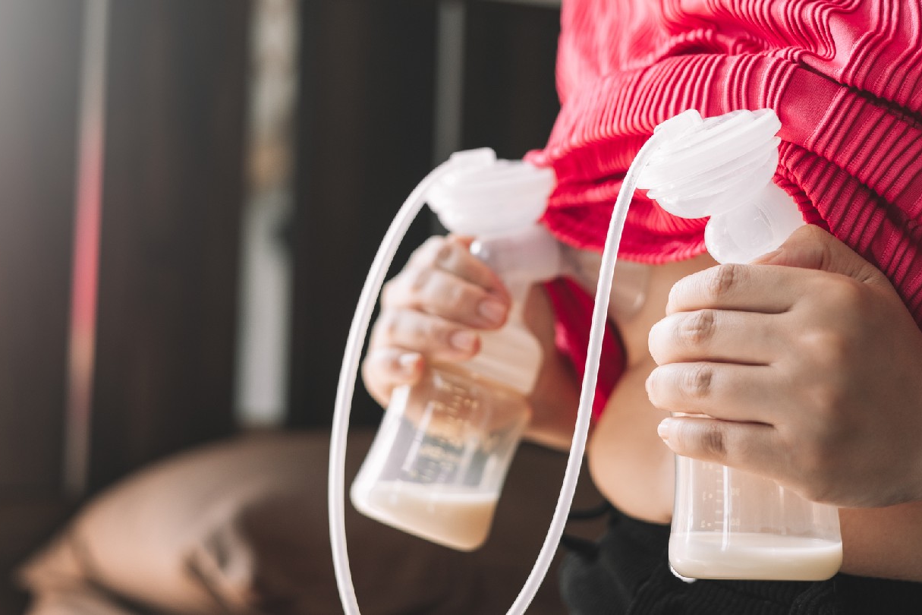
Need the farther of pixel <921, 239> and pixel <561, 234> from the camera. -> pixel <561, 234>
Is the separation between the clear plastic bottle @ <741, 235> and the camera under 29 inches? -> yes
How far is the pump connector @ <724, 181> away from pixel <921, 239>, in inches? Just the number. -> 3.1
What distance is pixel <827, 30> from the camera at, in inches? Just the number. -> 19.3
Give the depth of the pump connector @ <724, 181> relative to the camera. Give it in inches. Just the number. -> 18.5
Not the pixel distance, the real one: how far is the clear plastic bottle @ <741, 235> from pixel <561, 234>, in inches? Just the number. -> 6.7
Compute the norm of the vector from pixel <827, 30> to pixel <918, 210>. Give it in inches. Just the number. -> 3.1
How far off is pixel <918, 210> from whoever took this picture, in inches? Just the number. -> 18.5
